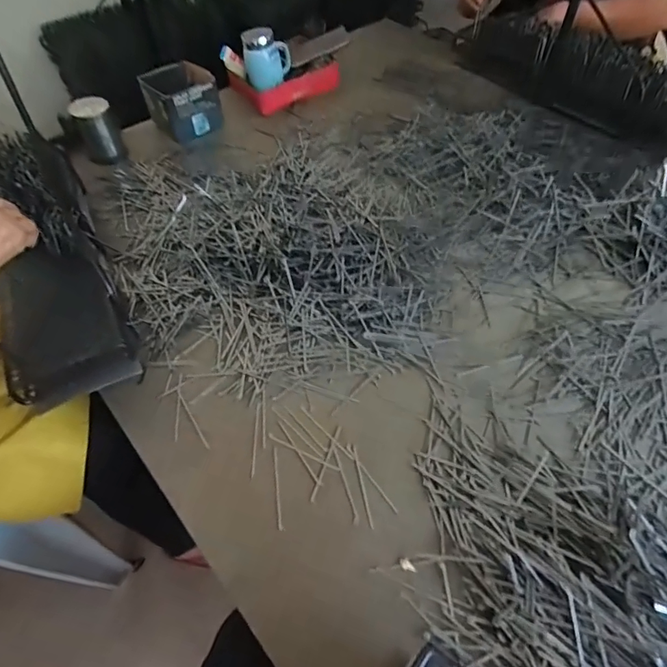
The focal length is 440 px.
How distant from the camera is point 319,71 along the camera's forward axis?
117.5 cm

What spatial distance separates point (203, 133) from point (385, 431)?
2.868ft

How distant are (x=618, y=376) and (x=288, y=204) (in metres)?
0.611

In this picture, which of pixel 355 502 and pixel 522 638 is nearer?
pixel 522 638

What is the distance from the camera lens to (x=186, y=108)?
1024 millimetres

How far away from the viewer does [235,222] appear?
2.622 ft

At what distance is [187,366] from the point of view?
68.2cm

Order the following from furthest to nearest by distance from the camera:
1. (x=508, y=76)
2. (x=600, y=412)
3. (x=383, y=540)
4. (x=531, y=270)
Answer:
(x=508, y=76) > (x=531, y=270) > (x=600, y=412) > (x=383, y=540)

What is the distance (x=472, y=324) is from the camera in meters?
0.718

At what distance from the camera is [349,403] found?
643mm

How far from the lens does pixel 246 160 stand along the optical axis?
1.057 m

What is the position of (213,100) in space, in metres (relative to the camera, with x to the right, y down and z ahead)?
(-0.289, -0.562, 1.066)

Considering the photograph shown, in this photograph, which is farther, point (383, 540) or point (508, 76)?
point (508, 76)

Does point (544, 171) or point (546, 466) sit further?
point (544, 171)

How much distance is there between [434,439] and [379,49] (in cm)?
112.1

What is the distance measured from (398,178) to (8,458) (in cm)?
86.7

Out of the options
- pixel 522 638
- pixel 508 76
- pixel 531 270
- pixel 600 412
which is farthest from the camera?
pixel 508 76

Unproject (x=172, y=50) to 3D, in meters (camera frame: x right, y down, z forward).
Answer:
(-0.600, -1.053, 1.646)

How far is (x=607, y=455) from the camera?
57.6 cm

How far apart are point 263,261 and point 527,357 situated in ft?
1.489

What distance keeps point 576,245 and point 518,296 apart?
0.160 metres

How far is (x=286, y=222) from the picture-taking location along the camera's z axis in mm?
788

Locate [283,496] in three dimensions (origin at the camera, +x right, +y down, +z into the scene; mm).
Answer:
(-64, 206, 561)
